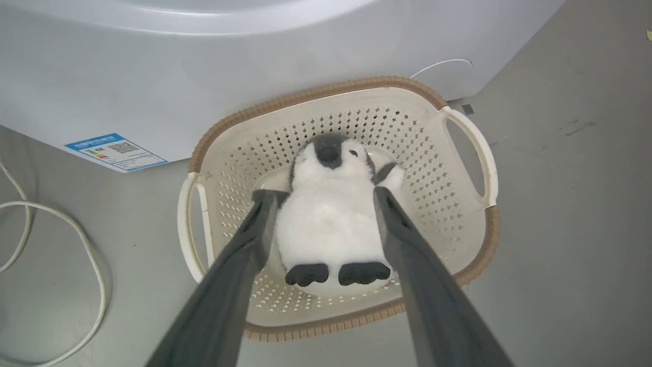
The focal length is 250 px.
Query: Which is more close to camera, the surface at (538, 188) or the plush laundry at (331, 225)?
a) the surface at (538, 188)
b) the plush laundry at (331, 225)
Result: b
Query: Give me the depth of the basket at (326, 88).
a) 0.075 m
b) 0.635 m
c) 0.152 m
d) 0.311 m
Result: d
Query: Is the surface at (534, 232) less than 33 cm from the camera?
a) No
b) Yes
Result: a
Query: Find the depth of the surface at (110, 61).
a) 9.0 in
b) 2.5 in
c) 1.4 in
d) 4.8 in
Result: a
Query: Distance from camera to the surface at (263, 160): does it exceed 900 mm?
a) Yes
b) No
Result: b
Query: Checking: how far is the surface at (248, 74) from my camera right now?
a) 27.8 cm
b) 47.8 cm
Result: a
